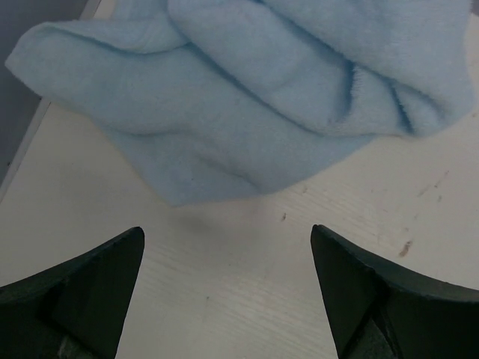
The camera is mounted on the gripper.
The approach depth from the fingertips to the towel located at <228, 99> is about 11.9 cm.
